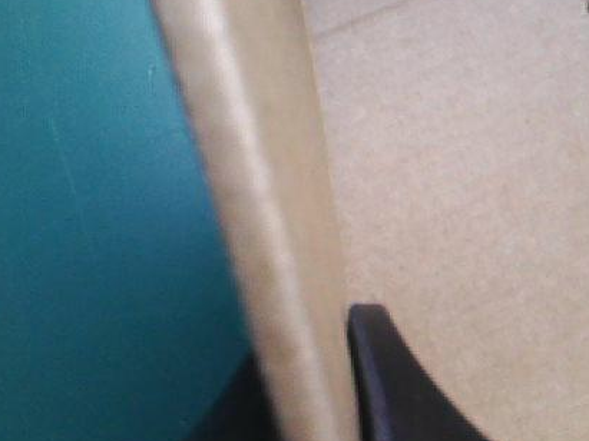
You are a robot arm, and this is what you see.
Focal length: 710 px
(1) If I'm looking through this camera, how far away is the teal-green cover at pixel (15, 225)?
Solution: 27.2 cm or so.
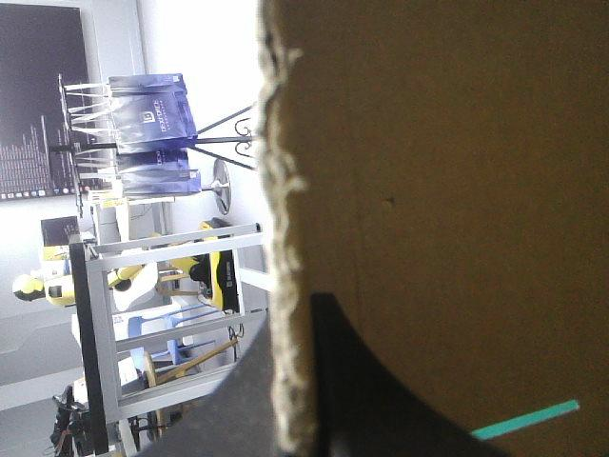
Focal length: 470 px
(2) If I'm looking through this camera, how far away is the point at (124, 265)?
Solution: 166.5 cm or so.
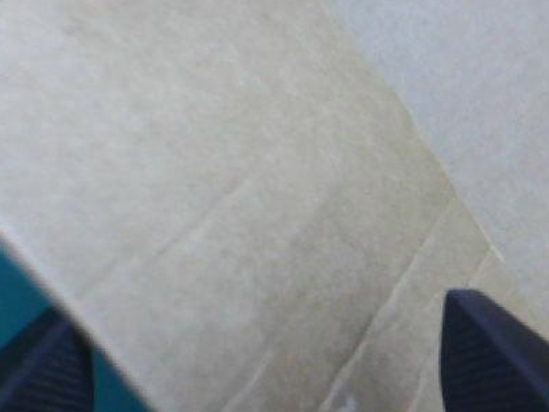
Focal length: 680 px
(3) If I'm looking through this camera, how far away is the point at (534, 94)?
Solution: 20.3 cm or so.
